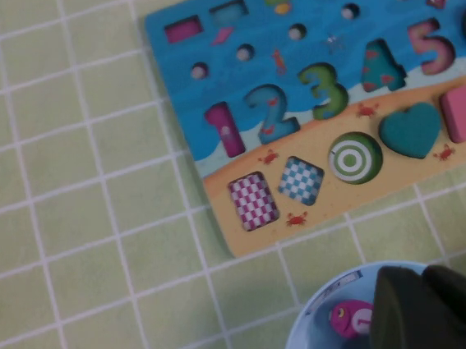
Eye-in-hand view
Prompt: so where's the teal heart relative to the camera? x, y, z please, in centimeters, axes x right, y down, z forward.
Response: (11.5, -4.3, 32.3)

